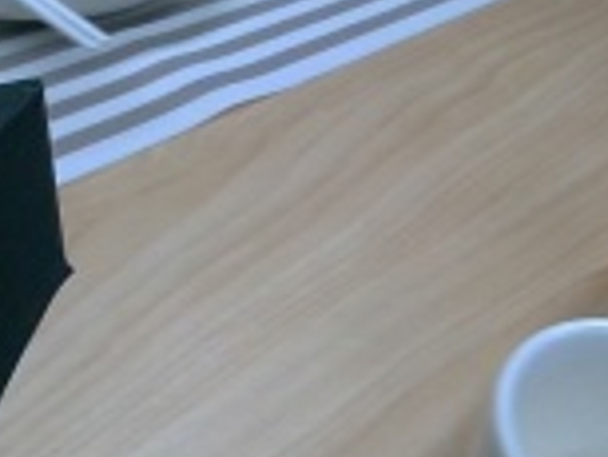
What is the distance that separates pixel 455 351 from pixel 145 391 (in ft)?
0.32

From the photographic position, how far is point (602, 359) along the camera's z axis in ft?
0.65

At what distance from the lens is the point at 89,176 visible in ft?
1.07

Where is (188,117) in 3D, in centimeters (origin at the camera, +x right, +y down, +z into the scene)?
(-4.8, -4.7, 36.2)

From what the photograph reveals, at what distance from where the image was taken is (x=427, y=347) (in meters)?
0.28

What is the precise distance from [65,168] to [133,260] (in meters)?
0.06

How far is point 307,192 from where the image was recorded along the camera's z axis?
1.091 ft

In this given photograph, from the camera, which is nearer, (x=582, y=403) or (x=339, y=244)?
(x=582, y=403)

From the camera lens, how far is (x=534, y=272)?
12.20 inches

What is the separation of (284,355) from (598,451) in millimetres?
98

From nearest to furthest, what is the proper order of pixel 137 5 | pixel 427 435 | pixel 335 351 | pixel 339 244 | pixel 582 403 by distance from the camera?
pixel 582 403 → pixel 427 435 → pixel 335 351 → pixel 339 244 → pixel 137 5

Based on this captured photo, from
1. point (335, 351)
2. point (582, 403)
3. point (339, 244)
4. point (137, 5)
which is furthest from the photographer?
point (137, 5)

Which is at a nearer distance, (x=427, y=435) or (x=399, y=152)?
(x=427, y=435)

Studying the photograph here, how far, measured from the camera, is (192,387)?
0.850 ft

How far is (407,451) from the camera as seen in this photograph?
249mm

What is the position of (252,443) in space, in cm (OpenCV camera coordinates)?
(-1.4, 6.0, 24.7)

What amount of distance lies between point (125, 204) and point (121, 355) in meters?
0.07

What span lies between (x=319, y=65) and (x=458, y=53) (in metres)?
0.07

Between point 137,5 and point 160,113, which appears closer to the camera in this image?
point 160,113

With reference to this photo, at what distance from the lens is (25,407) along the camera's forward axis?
0.816 feet

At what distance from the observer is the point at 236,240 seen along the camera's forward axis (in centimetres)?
30.8

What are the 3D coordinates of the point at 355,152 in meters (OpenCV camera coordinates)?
(0.022, -0.031, 0.355)

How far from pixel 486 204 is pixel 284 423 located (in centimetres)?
13.2
